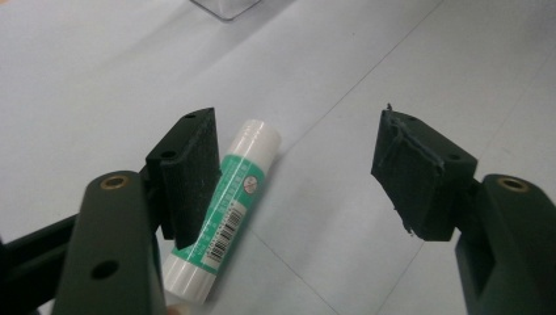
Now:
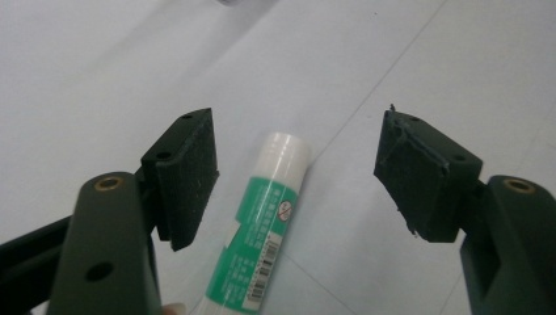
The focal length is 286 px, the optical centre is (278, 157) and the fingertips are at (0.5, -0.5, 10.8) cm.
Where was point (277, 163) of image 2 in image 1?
[250, 145]
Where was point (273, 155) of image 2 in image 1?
[246, 138]
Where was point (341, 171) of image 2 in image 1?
[310, 161]
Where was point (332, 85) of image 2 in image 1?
[309, 90]
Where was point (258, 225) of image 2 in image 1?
[224, 193]
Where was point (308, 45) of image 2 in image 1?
[292, 56]
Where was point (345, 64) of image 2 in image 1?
[323, 73]
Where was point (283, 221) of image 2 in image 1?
[249, 194]
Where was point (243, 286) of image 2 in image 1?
[204, 244]
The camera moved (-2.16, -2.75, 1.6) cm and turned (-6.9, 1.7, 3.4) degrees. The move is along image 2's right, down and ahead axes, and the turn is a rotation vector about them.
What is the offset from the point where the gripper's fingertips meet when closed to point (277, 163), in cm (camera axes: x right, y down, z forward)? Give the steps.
Same point in image 1: (250, 145)
Lens distortion: small
Without the rotation = (250, 145) rotated by (6.9, -1.7, -3.4) degrees = (239, 112)
Parallax in y = 112 - 163 = -51 px
Pixels from centre = 112 - 157 = -45 px
Depth = (focal length * move down - pixels from centre * move ahead) / parallax = (286 * (-2.75) - (-45) * 1.6) / (-51) = (-786.5 - (-72)) / (-51) = -714.5 / (-51) = 14.0 cm
Right of the camera = (x - centre x) * depth / focal length = (277 - 278) * 14.0 / 286 = 0.0 cm
Down from the camera = (y - centre y) * depth / focal length = (163 - 157) * 14.0 / 286 = 0.3 cm
From the fingertips = (right, down, depth) - fingertips = (0.0, 0.3, 14.0) - (0.5, -0.5, 10.8) = (-0.5, 0.8, 3.2) cm
Between the fingers? no
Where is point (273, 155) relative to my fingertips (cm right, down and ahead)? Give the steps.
Same point in image 1: (246, 138)
Lens distortion: small
Without the rotation = (246, 138) rotated by (6.9, -1.7, -3.4) degrees = (235, 105)
Parallax in y = 105 - 155 = -50 px
Pixels from centre = 105 - 157 = -52 px
Depth = (focal length * move down - pixels from centre * move ahead) / parallax = (286 * (-2.75) - (-52) * 1.6) / (-50) = (-786.5 - (-83.2)) / (-50) = -703.3 / (-50) = 14.1 cm
Right of the camera = (x - centre x) * depth / focal length = (273 - 278) * 14.1 / 286 = -0.2 cm
Down from the camera = (y - centre y) * depth / focal length = (155 - 157) * 14.1 / 286 = -0.1 cm
From the fingertips = (right, down, depth) - fingertips = (-0.2, -0.1, 14.1) - (0.5, -0.5, 10.8) = (-0.7, 0.4, 3.3) cm
Between the fingers? no
